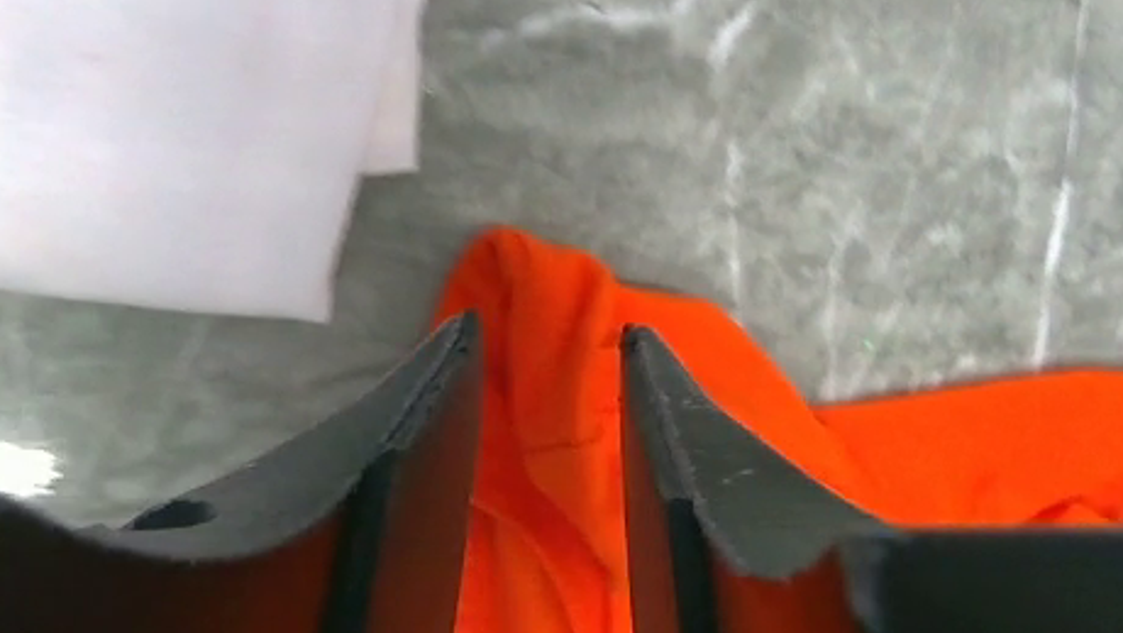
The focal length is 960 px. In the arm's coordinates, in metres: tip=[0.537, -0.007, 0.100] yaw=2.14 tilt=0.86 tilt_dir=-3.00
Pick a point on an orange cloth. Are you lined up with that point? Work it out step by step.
Orange cloth: pixel (1060, 446)
Where the gripper would land, going straight down: (409, 266)
Gap right in the picture ≈ 0.213 m
Gap up in the picture ≈ -0.070 m
Picture right, in the arm's axes = (cos(yaw), sin(yaw)) = (cos(2.14), sin(2.14)) = (-0.539, 0.842)
Picture up, in the arm's axes = (-sin(yaw), cos(yaw)) = (-0.842, -0.539)
Move = gap right × picture right + gap up × picture up = 0.213 × (-0.539, 0.842) + (-0.070) × (-0.842, -0.539) = (-0.056, 0.217) m
Target = tip + move = (0.537, -0.007) + (-0.056, 0.217) = (0.481, 0.210) m
Length of the move = √((-0.056)² + 0.217²) = 0.224 m
Lined up (within 0.02 m)? 0.224 ≥ 0.02, so no
